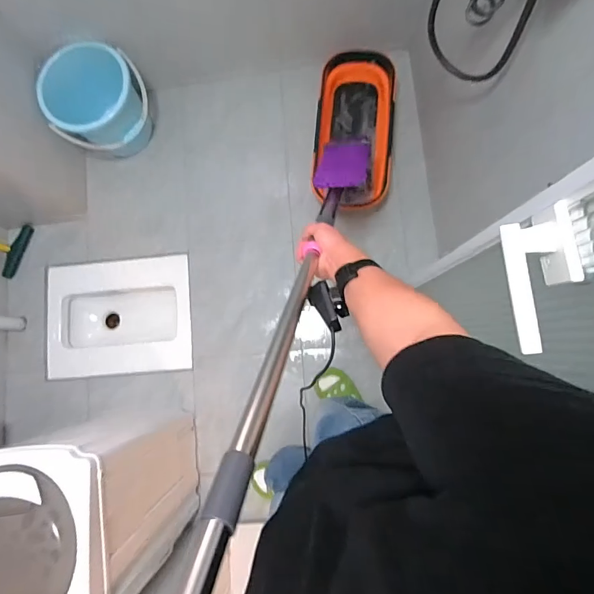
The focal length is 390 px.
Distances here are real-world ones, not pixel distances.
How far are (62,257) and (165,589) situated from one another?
45.88 inches

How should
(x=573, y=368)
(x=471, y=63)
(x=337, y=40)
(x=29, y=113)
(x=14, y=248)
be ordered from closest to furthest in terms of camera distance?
(x=573, y=368), (x=471, y=63), (x=337, y=40), (x=29, y=113), (x=14, y=248)

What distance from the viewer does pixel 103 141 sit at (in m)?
1.284

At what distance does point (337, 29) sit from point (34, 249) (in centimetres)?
130.1

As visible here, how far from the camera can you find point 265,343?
4.550 feet

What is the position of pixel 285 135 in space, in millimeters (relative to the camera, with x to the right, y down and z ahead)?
(-41, -545, 1306)

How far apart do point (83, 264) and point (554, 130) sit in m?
1.530

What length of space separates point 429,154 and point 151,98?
969mm

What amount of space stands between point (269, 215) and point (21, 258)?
0.951 m

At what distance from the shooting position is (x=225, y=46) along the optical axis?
121.9 centimetres

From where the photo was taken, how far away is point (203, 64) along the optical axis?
1259 mm

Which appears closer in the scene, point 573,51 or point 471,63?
point 573,51

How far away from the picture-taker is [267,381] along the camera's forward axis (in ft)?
1.338

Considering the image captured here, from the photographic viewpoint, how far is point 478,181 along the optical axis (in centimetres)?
102.7

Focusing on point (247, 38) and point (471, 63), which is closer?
point (471, 63)

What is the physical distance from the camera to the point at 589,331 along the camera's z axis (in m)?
0.394

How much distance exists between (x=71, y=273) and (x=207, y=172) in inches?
26.29

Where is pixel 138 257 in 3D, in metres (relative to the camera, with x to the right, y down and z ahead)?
(-0.620, -0.156, 1.518)

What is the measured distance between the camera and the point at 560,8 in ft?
2.045

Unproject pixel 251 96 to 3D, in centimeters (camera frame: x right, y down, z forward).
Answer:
(-15.3, -67.1, 129.3)

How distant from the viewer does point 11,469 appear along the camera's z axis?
30.92 inches

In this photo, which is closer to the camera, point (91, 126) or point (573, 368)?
point (573, 368)

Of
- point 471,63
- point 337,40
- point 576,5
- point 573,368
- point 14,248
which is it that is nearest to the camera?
point 573,368
